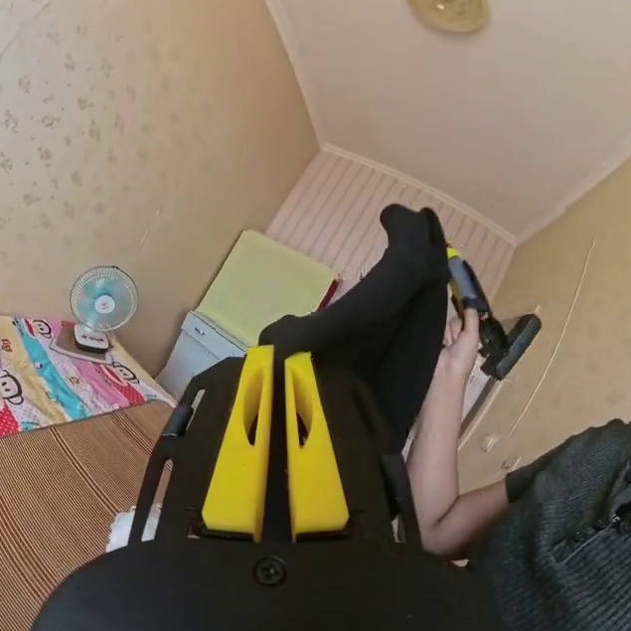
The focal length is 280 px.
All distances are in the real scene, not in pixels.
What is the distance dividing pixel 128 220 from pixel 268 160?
4.401ft

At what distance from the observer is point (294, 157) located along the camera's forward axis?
2.502 m

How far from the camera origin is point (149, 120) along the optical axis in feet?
3.731

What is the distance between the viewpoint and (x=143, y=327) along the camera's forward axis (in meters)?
1.805

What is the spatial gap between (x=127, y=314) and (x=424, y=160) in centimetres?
256.2

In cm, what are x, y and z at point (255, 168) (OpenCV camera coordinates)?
(-45.9, -122.6, 212.7)

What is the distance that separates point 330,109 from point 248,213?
4.015ft

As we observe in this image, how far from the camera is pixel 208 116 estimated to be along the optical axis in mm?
1462

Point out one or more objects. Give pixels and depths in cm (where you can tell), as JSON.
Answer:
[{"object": "black long sleeve", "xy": [389, 304]}, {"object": "person", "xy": [627, 523]}, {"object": "brown striped mat", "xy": [1, 503]}, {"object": "small fan", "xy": [102, 301], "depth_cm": 110.2}]

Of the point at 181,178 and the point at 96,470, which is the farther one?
the point at 181,178

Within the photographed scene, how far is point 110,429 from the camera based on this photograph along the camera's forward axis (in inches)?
30.17

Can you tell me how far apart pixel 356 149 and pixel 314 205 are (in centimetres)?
74.1

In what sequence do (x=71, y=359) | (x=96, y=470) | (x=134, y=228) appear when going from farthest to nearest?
1. (x=134, y=228)
2. (x=71, y=359)
3. (x=96, y=470)

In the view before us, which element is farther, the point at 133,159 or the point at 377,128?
the point at 377,128

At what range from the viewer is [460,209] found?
8.032 feet

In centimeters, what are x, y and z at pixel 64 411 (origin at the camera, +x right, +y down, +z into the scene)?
(-87.0, 31.1, 67.6)

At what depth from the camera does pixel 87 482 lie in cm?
51.8

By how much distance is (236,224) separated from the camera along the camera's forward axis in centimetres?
226.7
